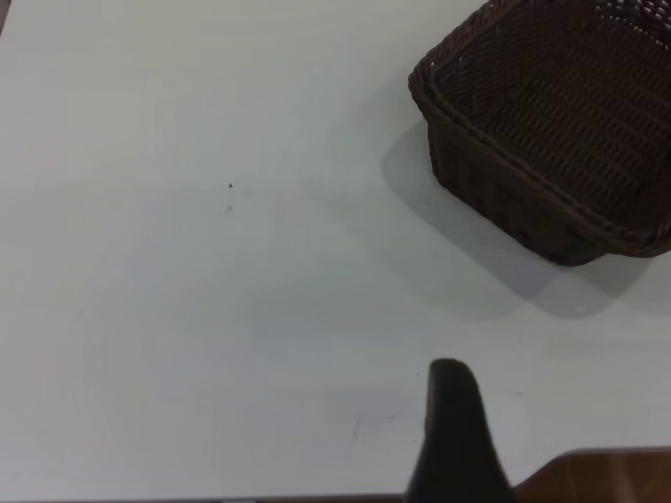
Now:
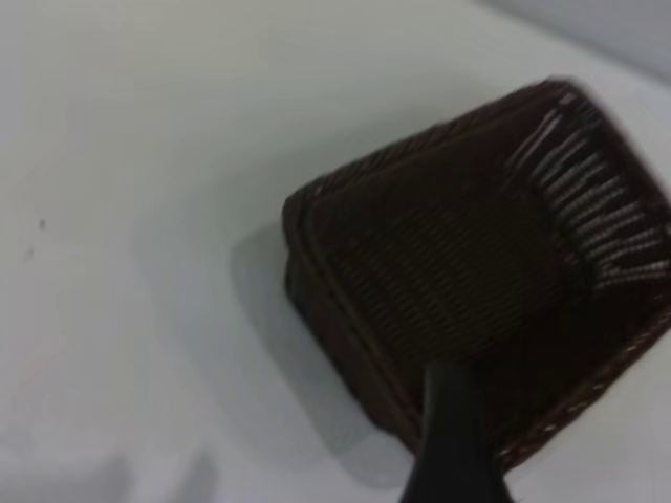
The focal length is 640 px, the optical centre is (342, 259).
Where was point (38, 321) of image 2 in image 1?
[247, 253]
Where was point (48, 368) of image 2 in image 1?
[267, 285]
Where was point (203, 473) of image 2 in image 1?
[415, 335]
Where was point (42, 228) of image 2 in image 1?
[228, 187]
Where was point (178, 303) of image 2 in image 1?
[349, 212]
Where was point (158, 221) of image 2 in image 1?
[312, 156]
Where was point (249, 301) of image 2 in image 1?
[407, 195]
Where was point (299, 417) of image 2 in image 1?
[483, 275]
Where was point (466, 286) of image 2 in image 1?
[606, 125]
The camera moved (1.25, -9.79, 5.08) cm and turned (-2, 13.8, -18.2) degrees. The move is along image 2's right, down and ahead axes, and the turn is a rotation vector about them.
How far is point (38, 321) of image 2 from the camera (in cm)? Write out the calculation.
Same point in image 1: (247, 253)
Lens distortion: small
Without the rotation = (247, 253) rotated by (2, -13.8, 18.2) degrees = (94, 173)
Shift in y = 173 - 321 = -148 px
Pixels from centre = 173 - 259 = -86 px
Depth = (focal length * move down - pixels from centre * move ahead) / shift = (640 * (-9.79) - (-86) * 5.08) / (-148) = (-6265.6 - (-436.88)) / (-148) = -5828.72 / (-148) = 39.4 cm
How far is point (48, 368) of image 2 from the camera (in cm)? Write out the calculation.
Same point in image 1: (267, 285)
Lens distortion: small
Without the rotation = (267, 285) rotated by (2, -13.8, 18.2) degrees = (105, 212)
Shift in y = 212 - 368 = -156 px
Pixels from centre = 212 - 259 = -47 px
Depth = (focal length * move down - pixels from centre * move ahead) / shift = (640 * (-9.79) - (-47) * 5.08) / (-156) = (-6265.6 - (-238.76)) / (-156) = -6026.84 / (-156) = 38.6 cm
